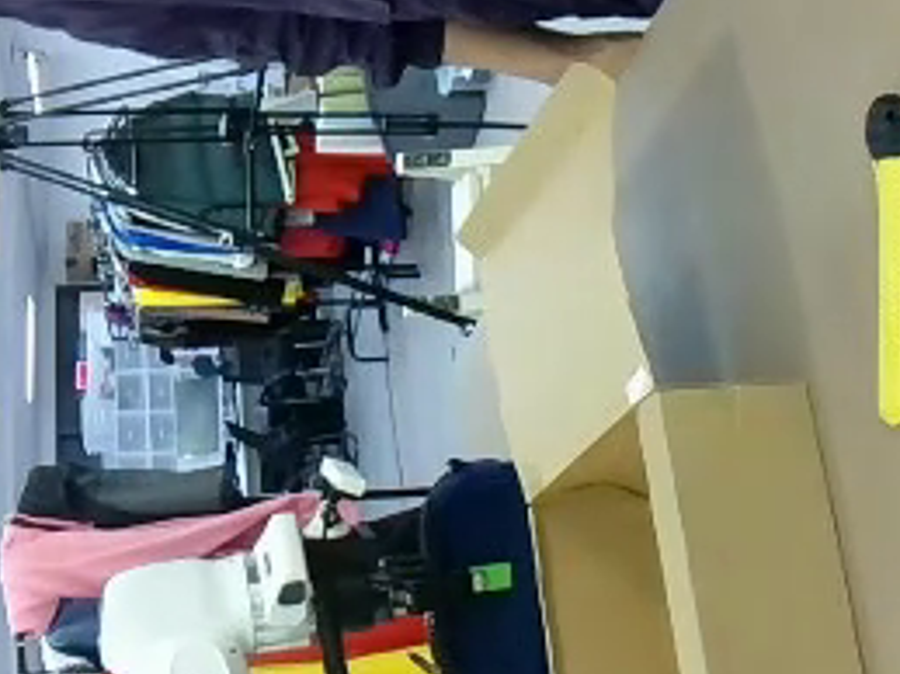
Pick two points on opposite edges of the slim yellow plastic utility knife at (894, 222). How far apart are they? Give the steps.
Physical span ~ 14.7 cm
Edge pixels: (894, 95), (894, 425)
Span in the image = 425 - 95 = 330 px
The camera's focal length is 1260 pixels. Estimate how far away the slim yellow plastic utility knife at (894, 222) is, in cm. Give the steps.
Depth = focal length * physical span / span in the image = 1260 * 14.7 / 330 = 56.1 cm
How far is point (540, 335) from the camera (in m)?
0.765
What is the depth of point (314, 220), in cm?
505.4
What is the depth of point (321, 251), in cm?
513.2
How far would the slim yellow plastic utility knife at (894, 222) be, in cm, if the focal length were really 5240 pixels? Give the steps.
Depth = focal length * physical span / span in the image = 5240 * 14.7 / 330 = 233.4 cm
